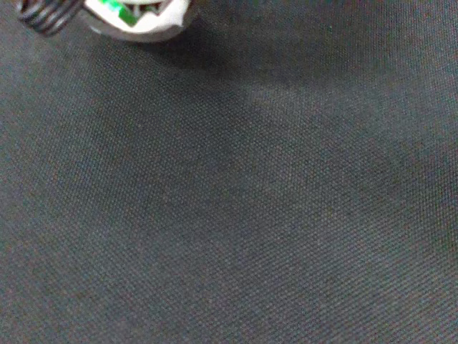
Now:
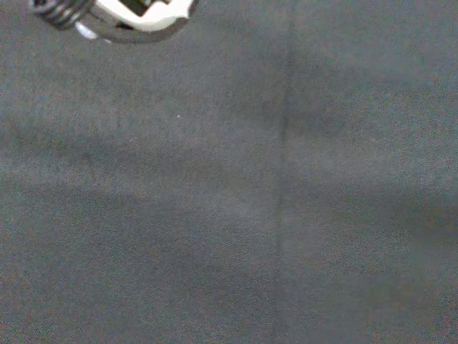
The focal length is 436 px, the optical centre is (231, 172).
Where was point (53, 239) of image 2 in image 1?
[238, 180]
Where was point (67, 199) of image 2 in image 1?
[251, 118]
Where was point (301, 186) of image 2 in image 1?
out of view
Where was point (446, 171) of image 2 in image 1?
out of view
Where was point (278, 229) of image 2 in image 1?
out of view
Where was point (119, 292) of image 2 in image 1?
[368, 276]
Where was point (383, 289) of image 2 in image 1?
out of view
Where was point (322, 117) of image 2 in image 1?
out of view
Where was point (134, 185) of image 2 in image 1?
[354, 95]
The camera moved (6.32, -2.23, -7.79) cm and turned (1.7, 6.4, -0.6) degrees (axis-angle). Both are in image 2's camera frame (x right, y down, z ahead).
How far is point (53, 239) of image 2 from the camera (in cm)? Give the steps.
In image 1: (238, 180)
Lens distortion: small
With the camera's turn undone = (238, 180) rotated by (-1.7, -6.4, 0.6) degrees = (189, 193)
Shift in x = 189 − 53 = 136 px
Pixels from centre = 189 − 231 = -42 px
Depth = (focal length × move right − pixels from centre × move ahead) ÷ shift = (436 × 6.32 − (-42) × (-7.79)) ÷ 136 = (2755.52 − 327.18) ÷ 136 = 2428.34 ÷ 136 = 17.9 cm
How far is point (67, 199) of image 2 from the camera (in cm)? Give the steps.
In image 1: (251, 118)
Lens distortion: small
With the camera's turn undone = (251, 118) rotated by (-1.7, -6.4, 0.6) degrees = (203, 131)
Shift in x = 203 − 67 = 136 px
Pixels from centre = 203 − 231 = -28 px
Depth = (focal length × move right − pixels from centre × move ahead) ÷ shift = (436 × 6.32 − (-28) × (-7.79)) ÷ 136 = (2755.52 − 218.12) ÷ 136 = 2537.4 ÷ 136 = 18.7 cm
